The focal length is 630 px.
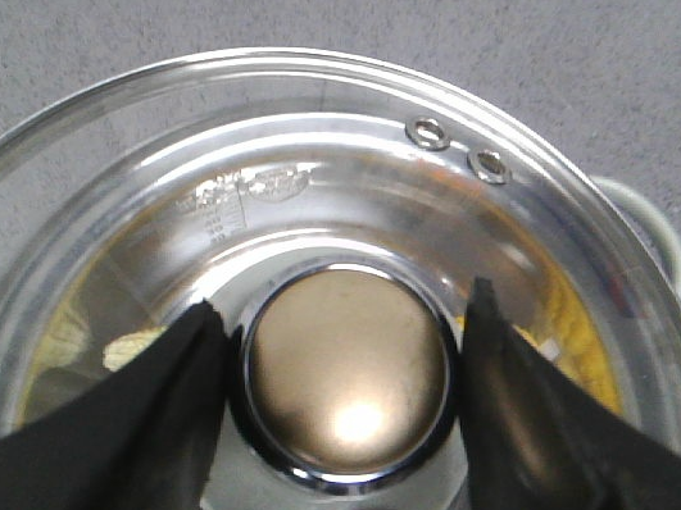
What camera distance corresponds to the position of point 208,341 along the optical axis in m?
0.11

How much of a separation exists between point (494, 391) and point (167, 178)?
0.12 meters

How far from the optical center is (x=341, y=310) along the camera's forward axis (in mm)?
116

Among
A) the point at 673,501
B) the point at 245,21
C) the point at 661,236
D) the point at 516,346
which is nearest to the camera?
the point at 673,501

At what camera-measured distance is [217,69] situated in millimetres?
184

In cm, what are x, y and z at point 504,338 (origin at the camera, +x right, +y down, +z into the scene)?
(2.6, 1.3, 10.1)

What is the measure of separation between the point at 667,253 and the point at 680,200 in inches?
7.00

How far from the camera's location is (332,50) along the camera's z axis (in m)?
0.44

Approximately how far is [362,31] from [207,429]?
391mm

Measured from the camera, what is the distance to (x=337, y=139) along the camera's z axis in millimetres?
188

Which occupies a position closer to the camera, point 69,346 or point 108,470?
point 108,470

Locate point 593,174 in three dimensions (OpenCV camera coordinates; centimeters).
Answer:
(16.5, -5.2, 40.6)

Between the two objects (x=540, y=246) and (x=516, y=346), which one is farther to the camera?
(x=540, y=246)

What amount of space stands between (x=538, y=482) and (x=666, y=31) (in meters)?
0.48

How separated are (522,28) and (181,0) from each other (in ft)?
0.82

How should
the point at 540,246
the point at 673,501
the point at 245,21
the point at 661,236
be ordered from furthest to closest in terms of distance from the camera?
the point at 245,21
the point at 661,236
the point at 540,246
the point at 673,501

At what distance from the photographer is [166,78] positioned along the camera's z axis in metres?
0.18

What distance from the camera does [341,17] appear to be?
45.1 centimetres

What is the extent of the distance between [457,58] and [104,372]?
1.094 feet

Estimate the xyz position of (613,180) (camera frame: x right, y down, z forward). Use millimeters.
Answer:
(178, -49, 406)

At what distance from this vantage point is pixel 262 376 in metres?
0.11

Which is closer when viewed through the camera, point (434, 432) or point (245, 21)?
point (434, 432)

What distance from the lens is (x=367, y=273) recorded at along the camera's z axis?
0.12 meters
